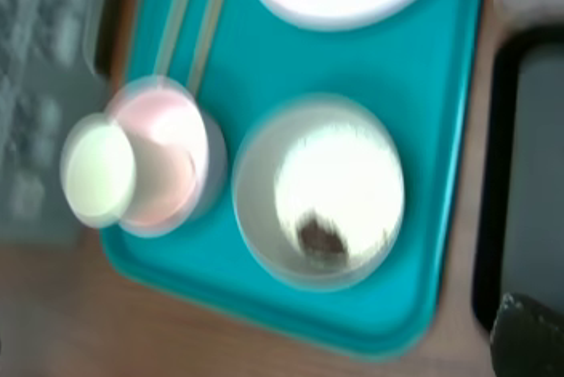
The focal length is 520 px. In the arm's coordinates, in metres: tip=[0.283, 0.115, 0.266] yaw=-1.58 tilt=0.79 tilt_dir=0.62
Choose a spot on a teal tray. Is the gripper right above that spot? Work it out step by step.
Teal tray: at (394, 64)
Going straight down, the gripper lands at: (465, 257)
Gap right in the image ≈ -0.038 m
Gap up in the image ≈ 0.132 m
Image right, in the arm's axes = (cos(yaw), sin(yaw)) = (cos(-1.58), sin(-1.58)) = (-0.009, -1.000)
Image up, in the arm's axes = (-sin(yaw), cos(yaw)) = (1.000, -0.009)
Move = gap right × image right + gap up × image up = -0.038 × (-0.009, -1.000) + 0.132 × (1.000, -0.009) = (0.132, 0.037) m
Target = tip + move = (0.283, 0.115) + (0.132, 0.037) = (0.415, 0.152) m
Length of the move = √(0.132² + 0.037²) = 0.137 m
Lined up (within 0.02 m)? 0.137 ≥ 0.02, so no
